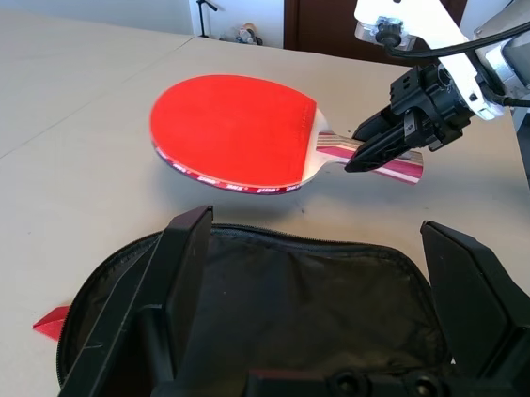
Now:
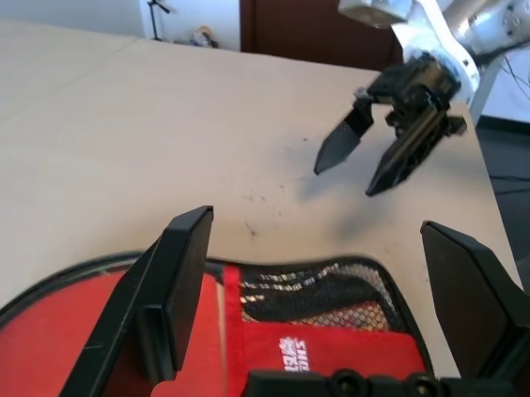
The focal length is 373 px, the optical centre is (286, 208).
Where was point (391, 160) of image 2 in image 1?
moved
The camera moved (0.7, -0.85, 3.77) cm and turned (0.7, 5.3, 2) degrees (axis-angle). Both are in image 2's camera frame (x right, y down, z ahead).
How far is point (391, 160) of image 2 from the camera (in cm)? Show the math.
Same point in image 1: it moved, so can't triangulate
Depth by eye ≈ 25.8 cm
